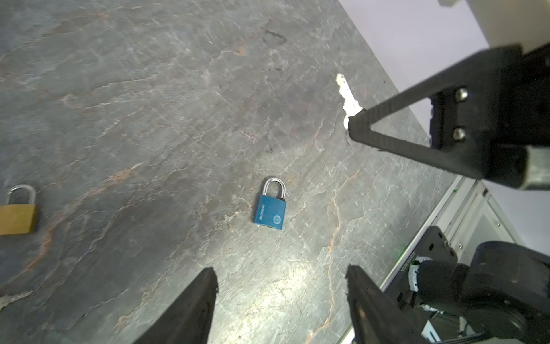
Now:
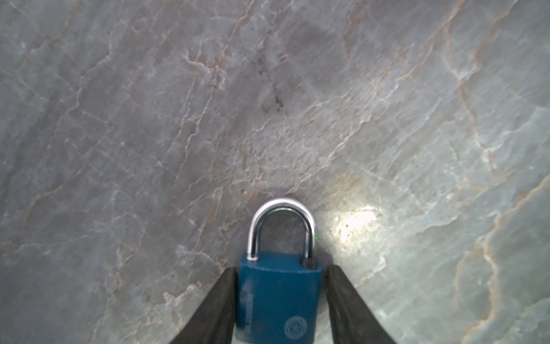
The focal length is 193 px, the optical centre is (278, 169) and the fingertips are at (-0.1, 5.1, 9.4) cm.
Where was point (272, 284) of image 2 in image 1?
[270, 202]
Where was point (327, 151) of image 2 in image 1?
[286, 166]
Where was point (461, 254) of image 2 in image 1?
[327, 203]
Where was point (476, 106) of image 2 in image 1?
[325, 159]
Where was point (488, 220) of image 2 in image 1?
[333, 192]
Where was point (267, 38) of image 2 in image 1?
[268, 131]
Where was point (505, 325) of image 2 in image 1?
[344, 229]
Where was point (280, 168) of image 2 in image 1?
[271, 170]
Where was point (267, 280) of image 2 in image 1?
[269, 200]
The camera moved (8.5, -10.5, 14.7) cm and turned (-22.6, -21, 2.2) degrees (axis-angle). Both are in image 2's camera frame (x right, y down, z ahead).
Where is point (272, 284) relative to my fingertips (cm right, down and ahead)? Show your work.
Same point in image 1: (270, 202)
Lens distortion: small
With the camera's turn undone = (270, 202) rotated by (22.6, 21, -2.2) degrees = (344, 122)
Shift in y = 122 - 284 = -162 px
Pixels from centre = 122 - 169 = -47 px
Depth = (focal length * move down - pixels from centre * move ahead) / shift = (193 * (-10.5) - (-47) * 14.7) / (-162) = (-2026.5 - (-690.9)) / (-162) = -1335.6 / (-162) = 8.2 cm
Right of the camera ~ -0.3 cm
Down from the camera ~ 4.6 cm
From the fingertips = (right, down, depth) - fingertips = (-0.3, 4.6, 8.2) - (-0.1, 5.1, 9.4) = (-0.2, -0.5, -1.2) cm
Is that point where the fingertips would close? yes
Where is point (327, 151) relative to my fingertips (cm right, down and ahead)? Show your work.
Same point in image 1: (286, 166)
Lens distortion: small
With the camera's turn undone = (286, 166) rotated by (22.6, 21, -2.2) degrees = (365, 78)
Shift in y = 78 - 151 = -73 px
Pixels from centre = 78 - 169 = -91 px
Depth = (focal length * move down - pixels from centre * move ahead) / shift = (193 * (-10.5) - (-91) * 14.7) / (-73) = (-2026.5 - (-1337.7)) / (-73) = -688.8 / (-73) = 9.4 cm
Right of the camera = (x - centre x) * depth / focal length = (327 - 278) * 9.4 / 193 = 2.4 cm
Down from the camera = (y - centre y) * depth / focal length = (151 - 169) * 9.4 / 193 = -0.9 cm
From the fingertips = (right, down, depth) - fingertips = (2.4, -0.9, 9.4) - (-0.1, 5.1, 9.4) = (2.5, -6.0, 0.0) cm
Is that point where the fingertips would close? no
